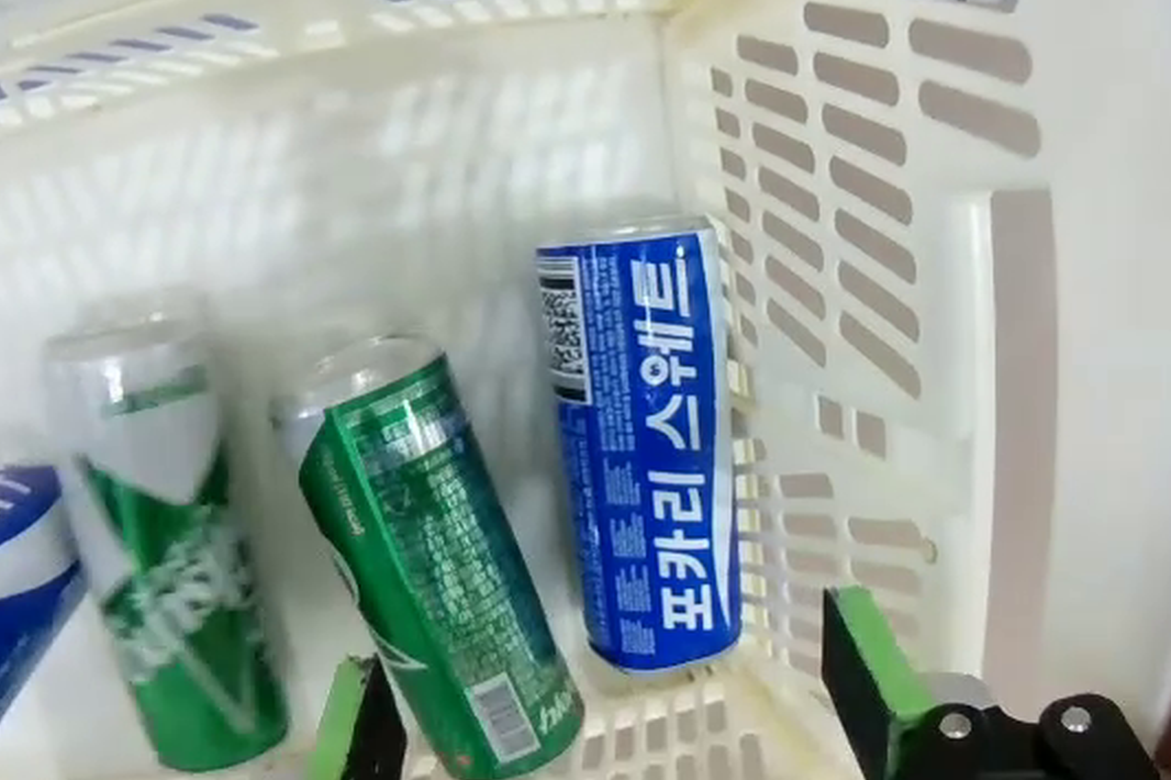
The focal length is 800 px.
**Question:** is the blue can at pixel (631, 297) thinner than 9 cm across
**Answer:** yes

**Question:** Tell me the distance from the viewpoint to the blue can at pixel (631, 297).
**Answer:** Looks like 19.9 cm.

